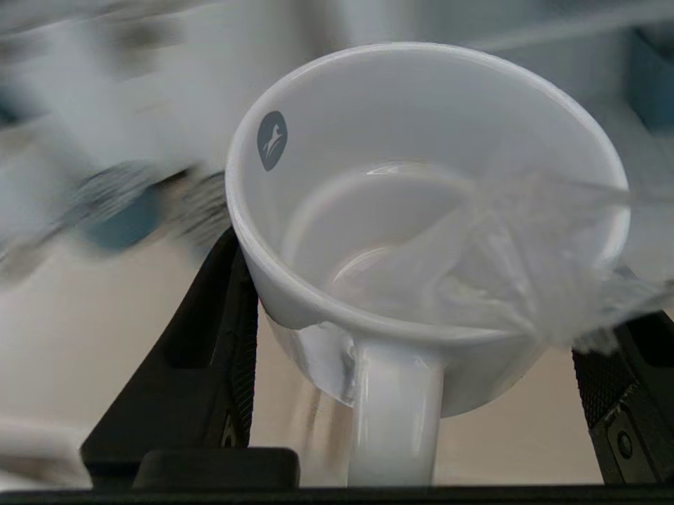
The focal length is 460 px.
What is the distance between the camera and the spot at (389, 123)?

12.9 centimeters

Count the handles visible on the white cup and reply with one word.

One

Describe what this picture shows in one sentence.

A white cup with a small grey horse logo inside sits between two black gripper fingers, with crinkled clear plastic at its right side and a blurry pale surface behind.

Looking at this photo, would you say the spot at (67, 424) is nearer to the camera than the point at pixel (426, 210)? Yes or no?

no

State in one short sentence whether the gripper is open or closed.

The gripper is open, with its fingers wide apart.

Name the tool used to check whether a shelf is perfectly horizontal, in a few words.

A spirit level

